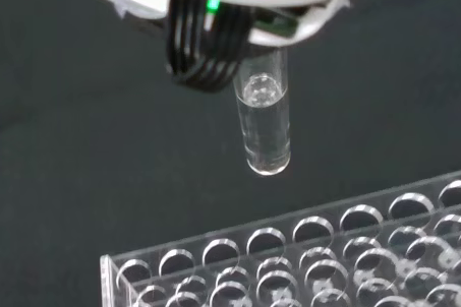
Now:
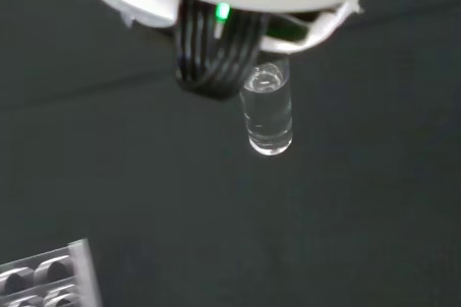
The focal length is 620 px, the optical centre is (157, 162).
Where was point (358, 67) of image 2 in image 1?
out of view
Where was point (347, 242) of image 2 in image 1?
out of view
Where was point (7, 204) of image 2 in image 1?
[414, 109]
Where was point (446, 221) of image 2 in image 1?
out of view
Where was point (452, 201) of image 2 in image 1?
out of view
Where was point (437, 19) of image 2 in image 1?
out of view
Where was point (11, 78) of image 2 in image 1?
out of view
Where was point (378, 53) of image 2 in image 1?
out of view
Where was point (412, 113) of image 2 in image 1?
out of view
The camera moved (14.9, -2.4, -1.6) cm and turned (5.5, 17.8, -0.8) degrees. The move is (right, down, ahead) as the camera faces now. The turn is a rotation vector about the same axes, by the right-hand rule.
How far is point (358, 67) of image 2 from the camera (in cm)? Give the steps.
Match in image 1: out of view, so can't triangulate
Depth by eye ≈ 55.1 cm
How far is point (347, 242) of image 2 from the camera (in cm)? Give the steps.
Match in image 1: out of view, so can't triangulate
Depth by eye ≈ 44.0 cm
